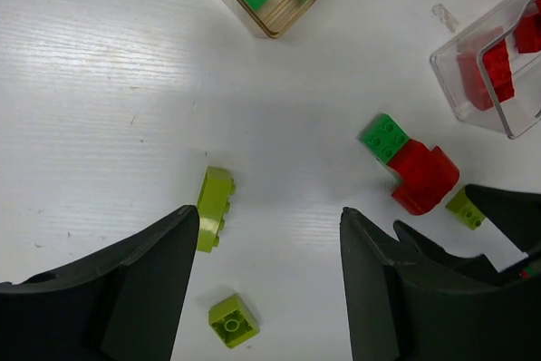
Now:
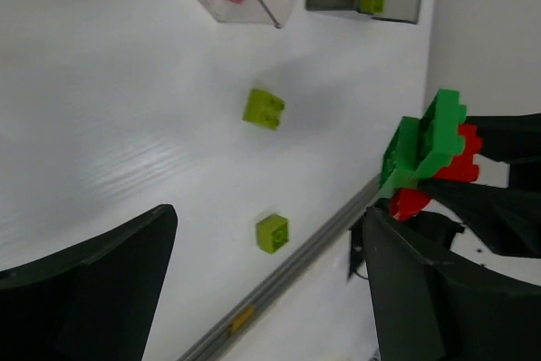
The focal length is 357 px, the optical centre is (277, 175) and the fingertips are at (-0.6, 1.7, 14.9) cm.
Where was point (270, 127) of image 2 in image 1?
[469, 225]
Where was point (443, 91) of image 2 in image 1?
out of view
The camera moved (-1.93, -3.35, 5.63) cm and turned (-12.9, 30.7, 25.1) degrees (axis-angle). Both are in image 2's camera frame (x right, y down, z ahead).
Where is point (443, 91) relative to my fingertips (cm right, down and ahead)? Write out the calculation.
Same point in image 1: out of view, so can't triangulate
Estimated depth: about 16.2 cm
Right of the camera = (x - centre x) * depth / focal length = (443 - 277) * 16.2 / 357 = 7.5 cm
Down from the camera = (y - centre y) * depth / focal length = (91 - 175) * 16.2 / 357 = -3.8 cm
From the fingertips = (right, down, depth) - fingertips = (7.5, -3.8, 16.2) - (-0.6, 1.7, 14.9) = (8.1, -5.5, 1.3) cm
If I closed now, would that point be between the fingertips? no
